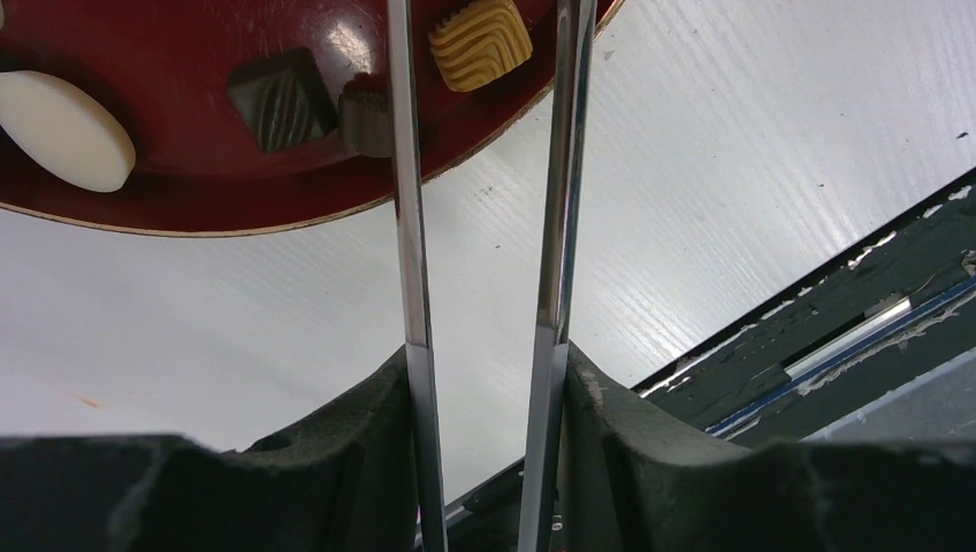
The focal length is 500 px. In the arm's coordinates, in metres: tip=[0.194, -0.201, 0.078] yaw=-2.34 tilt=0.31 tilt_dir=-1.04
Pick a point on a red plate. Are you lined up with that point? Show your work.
Red plate: pixel (151, 52)
Going straight down, the gripper lands at: (476, 230)
Offset right in the picture ≈ -0.101 m
Offset up in the picture ≈ 0.072 m
Picture right, in the arm's axes = (cos(yaw), sin(yaw)) = (cos(-2.34), sin(-2.34)) = (-0.696, -0.718)
Picture up, in the arm's axes = (-sin(yaw), cos(yaw)) = (0.718, -0.696)
Move = offset right × picture right + offset up × picture up = -0.101 × (-0.696, -0.718) + 0.072 × (0.718, -0.696) = (0.122, 0.022) m
New position = tip + move = (0.194, -0.201) + (0.122, 0.022) = (0.316, -0.179) m
Length of the move = √(0.122² + 0.022²) = 0.124 m
Lined up (within 0.02 m)? 0.124 ≥ 0.02, so no
